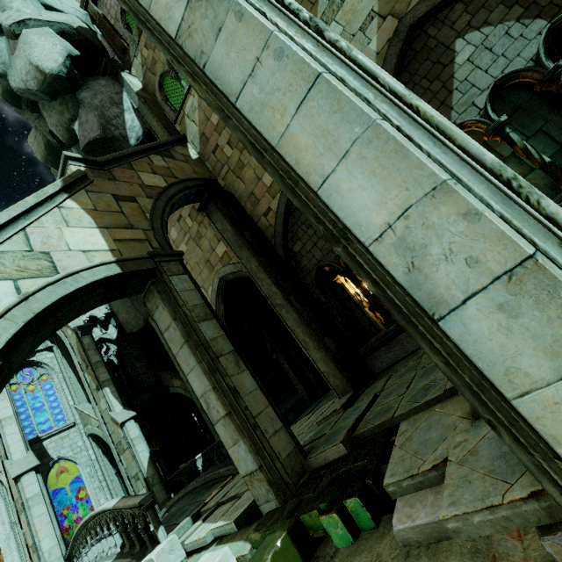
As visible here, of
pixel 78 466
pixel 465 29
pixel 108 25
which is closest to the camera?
pixel 465 29

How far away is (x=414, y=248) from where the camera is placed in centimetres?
129

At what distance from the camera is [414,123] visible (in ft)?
4.48

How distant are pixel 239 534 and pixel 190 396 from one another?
18.2 m

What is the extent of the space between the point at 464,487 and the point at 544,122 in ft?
32.6

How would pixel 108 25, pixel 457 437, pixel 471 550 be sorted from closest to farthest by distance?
pixel 471 550 < pixel 457 437 < pixel 108 25

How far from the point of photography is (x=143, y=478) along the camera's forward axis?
14.2 meters

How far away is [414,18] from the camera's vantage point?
577 cm

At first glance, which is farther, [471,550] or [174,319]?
[174,319]

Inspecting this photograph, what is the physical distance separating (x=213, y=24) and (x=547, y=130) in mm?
9760

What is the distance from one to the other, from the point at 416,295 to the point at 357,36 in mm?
7808

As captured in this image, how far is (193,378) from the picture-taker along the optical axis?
4.88 metres

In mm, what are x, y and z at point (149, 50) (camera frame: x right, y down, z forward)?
(-5106, -8966, 10930)

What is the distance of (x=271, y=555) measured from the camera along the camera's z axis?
9.29 feet

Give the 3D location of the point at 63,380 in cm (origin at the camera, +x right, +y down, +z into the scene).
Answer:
(-1535, 704, 1984)

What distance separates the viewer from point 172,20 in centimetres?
204

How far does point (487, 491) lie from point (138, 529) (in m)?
8.95

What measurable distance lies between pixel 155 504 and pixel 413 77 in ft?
63.7

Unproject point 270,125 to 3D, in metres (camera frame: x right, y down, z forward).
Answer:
(-0.06, -0.92, 1.66)

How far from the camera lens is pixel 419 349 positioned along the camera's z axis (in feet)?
20.8

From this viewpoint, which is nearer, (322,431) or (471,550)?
(471,550)

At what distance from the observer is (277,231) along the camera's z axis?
8.40 m

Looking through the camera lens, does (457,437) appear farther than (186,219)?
No
